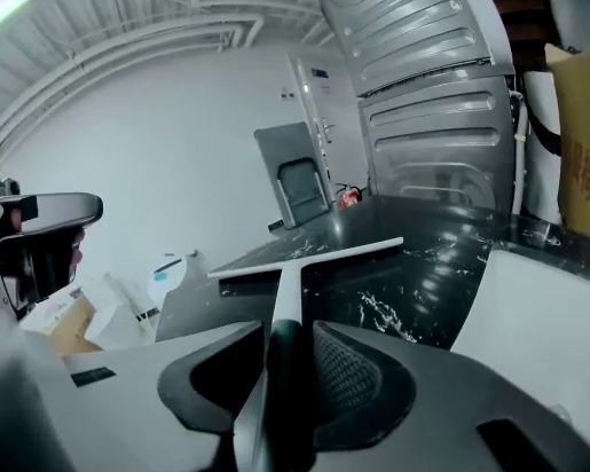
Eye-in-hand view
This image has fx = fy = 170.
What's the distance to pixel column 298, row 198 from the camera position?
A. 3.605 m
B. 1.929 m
B.
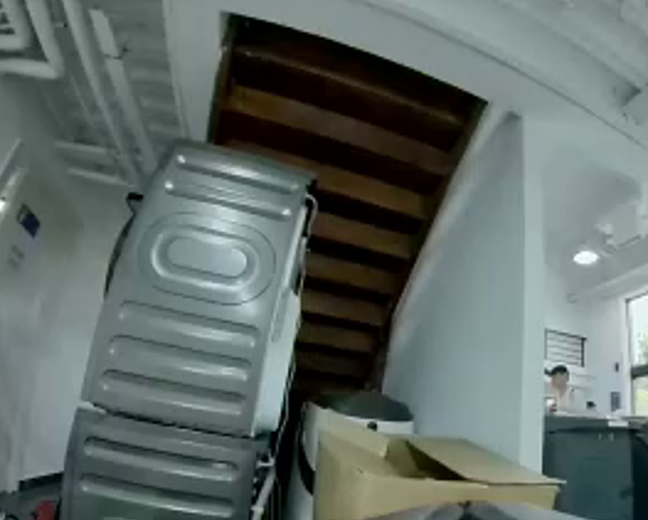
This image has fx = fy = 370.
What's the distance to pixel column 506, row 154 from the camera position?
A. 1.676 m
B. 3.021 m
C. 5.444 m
A.
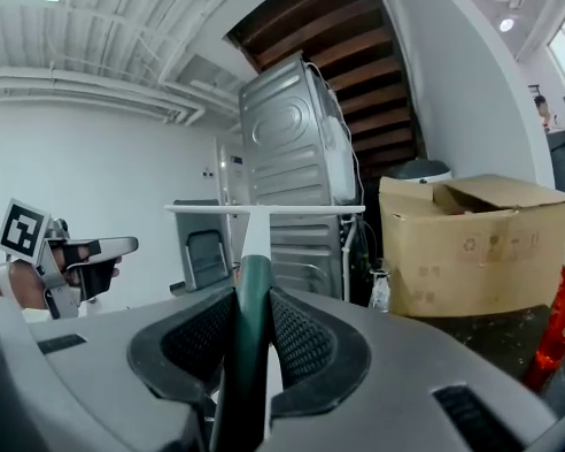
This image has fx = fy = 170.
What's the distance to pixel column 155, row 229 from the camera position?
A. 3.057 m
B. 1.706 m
B.
